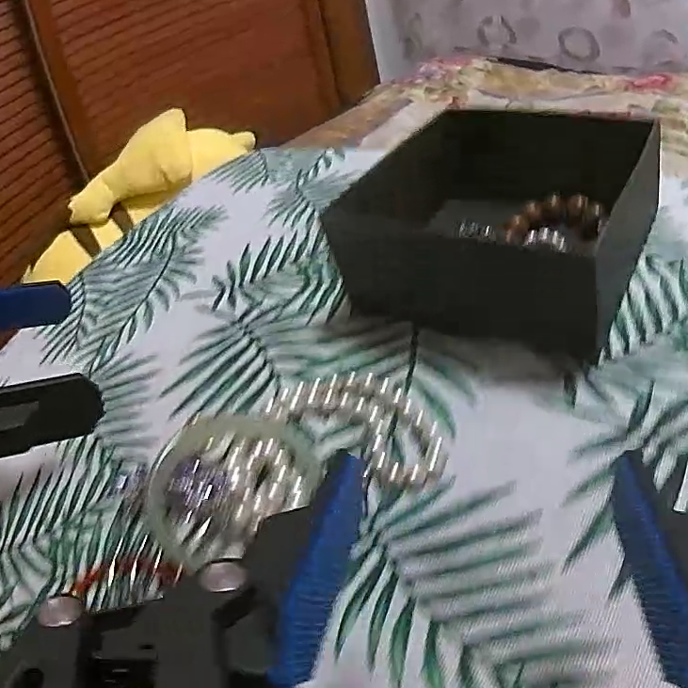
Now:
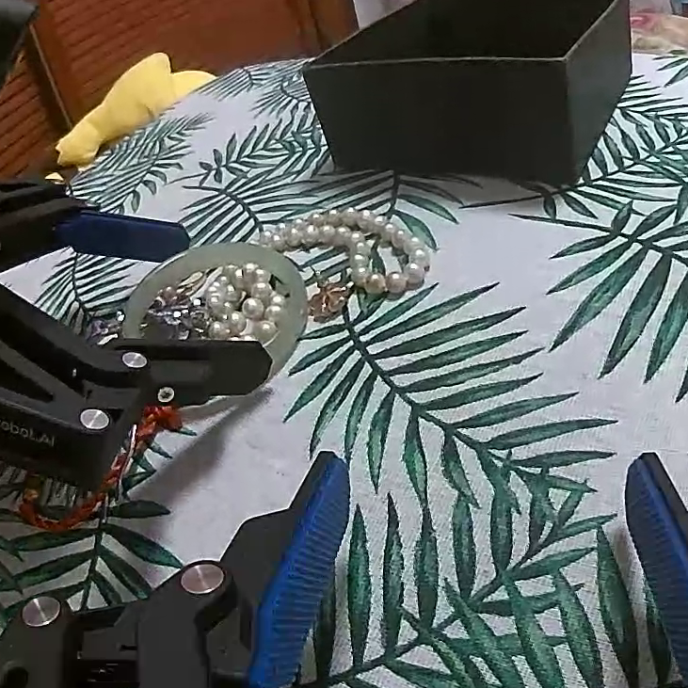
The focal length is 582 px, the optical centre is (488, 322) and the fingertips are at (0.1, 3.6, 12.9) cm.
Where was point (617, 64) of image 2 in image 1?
[645, 207]
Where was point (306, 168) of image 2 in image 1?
[322, 306]
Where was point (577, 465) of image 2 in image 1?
out of view
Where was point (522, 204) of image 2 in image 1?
[542, 385]
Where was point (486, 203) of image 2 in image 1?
[505, 379]
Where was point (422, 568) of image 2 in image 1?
out of view
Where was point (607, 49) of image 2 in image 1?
[636, 197]
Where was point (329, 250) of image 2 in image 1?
[347, 423]
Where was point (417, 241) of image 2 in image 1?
[436, 427]
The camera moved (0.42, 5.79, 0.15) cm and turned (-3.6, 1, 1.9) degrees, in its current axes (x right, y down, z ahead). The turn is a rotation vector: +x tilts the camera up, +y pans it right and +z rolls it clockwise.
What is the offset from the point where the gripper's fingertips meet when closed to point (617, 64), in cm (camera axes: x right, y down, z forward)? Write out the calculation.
Same point in image 1: (645, 207)
Lens distortion: too large to triangulate
Depth by eye ≈ 27.1 cm
Right of the camera ≈ 6.6 cm
Down from the camera ≈ -13.2 cm
Offset = (right, down, depth) − fingertips = (6.6, -13.2, 27.1) − (0.1, 3.6, 12.9) = (6.5, -16.8, 14.2) cm
Is that point where the fingertips would close? no
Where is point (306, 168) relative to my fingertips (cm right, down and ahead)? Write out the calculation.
Same point in image 1: (322, 306)
Lens distortion: too large to triangulate
Depth by eye ≈ 29.0 cm
Right of the camera ≈ -9.7 cm
Down from the camera ≈ -8.2 cm
Offset = (right, down, depth) − fingertips = (-9.7, -8.2, 29.0) − (0.1, 3.6, 12.9) = (-9.8, -11.8, 16.1) cm
Is that point where the fingertips would close? no
